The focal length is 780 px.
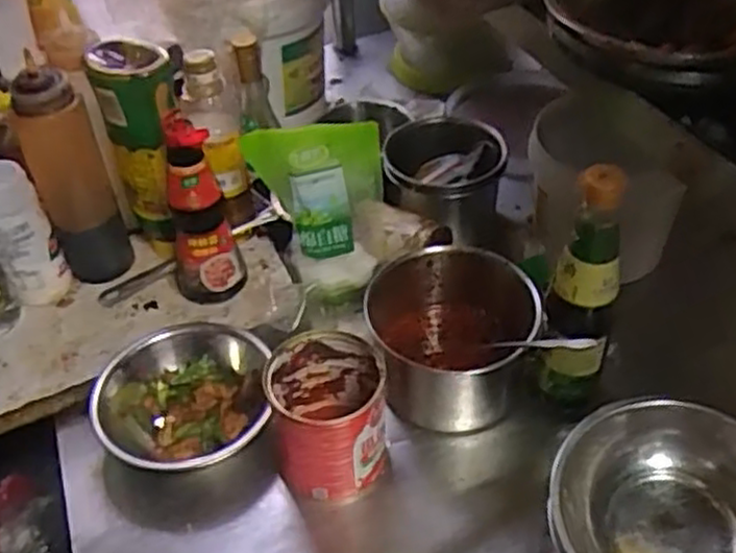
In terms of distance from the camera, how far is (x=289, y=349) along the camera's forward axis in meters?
0.68

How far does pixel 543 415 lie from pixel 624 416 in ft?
0.38

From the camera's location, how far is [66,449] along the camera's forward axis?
2.511 ft

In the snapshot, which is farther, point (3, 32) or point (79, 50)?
point (3, 32)

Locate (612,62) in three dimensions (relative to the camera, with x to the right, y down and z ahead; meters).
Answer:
(0.185, -0.162, 0.593)

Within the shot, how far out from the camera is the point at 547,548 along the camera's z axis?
651mm

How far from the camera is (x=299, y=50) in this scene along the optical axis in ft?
3.54

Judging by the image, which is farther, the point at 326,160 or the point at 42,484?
the point at 42,484

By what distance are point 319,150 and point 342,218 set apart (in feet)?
0.24

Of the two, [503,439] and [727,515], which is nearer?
[727,515]

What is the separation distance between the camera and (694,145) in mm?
570

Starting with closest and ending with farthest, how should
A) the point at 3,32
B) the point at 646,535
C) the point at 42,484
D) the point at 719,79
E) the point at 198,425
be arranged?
the point at 719,79, the point at 646,535, the point at 198,425, the point at 3,32, the point at 42,484

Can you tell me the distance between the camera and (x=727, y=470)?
61.9cm

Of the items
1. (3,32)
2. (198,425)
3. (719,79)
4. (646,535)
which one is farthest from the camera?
(3,32)

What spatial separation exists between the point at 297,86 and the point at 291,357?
0.53m

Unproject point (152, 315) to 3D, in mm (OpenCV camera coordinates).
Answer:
(-228, 41, 831)

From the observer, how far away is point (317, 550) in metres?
0.67

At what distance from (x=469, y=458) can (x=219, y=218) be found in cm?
34.0

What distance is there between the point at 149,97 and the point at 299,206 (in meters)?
0.18

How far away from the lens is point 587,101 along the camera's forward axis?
85.9 centimetres

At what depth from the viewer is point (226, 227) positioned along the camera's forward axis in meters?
0.80

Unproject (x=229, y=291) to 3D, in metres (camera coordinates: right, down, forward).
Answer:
(-0.147, 0.016, 0.834)

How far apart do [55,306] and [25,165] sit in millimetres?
154
